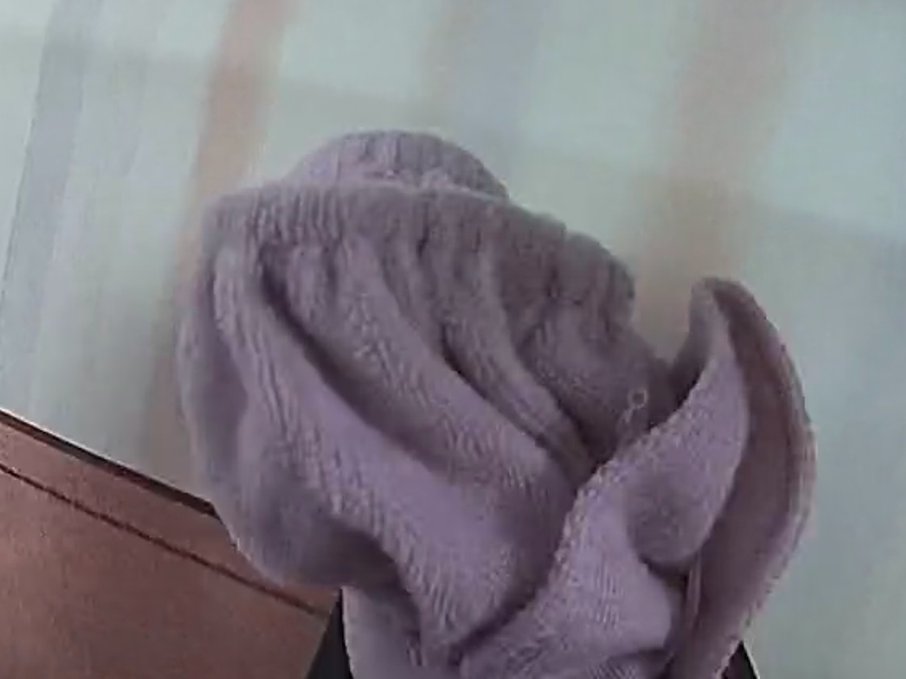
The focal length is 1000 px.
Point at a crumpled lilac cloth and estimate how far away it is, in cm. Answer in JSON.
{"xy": [521, 501], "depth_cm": 9.1}
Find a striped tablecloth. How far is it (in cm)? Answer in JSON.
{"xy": [858, 4], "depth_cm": 13.1}
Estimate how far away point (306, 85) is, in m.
0.152
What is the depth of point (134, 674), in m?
0.172
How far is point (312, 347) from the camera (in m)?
0.091
